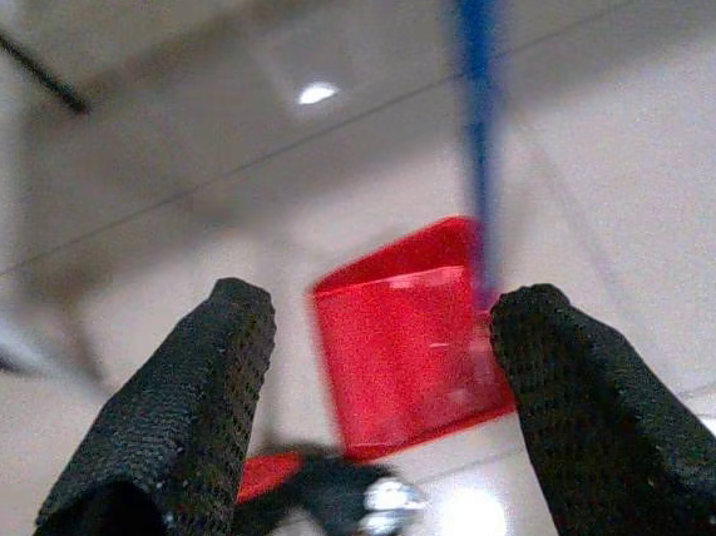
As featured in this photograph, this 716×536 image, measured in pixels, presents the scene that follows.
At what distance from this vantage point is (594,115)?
0.728 m

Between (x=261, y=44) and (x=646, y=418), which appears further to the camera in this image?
(x=261, y=44)

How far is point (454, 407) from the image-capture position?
0.633m

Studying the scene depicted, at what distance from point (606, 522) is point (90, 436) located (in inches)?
2.60

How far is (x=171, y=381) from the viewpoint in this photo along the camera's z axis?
0.066m

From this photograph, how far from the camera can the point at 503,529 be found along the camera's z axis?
586 millimetres

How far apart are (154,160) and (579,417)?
0.958 metres

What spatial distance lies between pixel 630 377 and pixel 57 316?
96.9cm

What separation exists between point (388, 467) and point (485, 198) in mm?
425

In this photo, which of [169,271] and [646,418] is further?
[169,271]

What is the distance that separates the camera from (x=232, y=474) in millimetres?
75

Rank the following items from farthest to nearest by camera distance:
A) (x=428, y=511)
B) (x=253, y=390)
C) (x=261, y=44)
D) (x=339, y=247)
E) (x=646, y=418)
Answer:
1. (x=261, y=44)
2. (x=339, y=247)
3. (x=428, y=511)
4. (x=253, y=390)
5. (x=646, y=418)

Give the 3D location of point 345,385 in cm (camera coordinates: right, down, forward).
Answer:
(-1.7, 15.7, 67.8)

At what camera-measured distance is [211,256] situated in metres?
0.820

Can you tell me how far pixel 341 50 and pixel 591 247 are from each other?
0.537m

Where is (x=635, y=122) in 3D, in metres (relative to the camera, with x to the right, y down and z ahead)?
(0.391, -0.206, 0.709)

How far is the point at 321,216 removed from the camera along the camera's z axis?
2.598 ft

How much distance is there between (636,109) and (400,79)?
14.09 inches

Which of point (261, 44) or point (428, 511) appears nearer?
point (428, 511)

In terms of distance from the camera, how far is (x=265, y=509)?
0.639 metres

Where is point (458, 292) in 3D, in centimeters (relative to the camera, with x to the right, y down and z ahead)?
(13.4, 3.3, 67.9)

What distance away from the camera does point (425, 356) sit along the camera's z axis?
0.663 metres

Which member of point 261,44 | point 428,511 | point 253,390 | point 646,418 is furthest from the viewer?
point 261,44
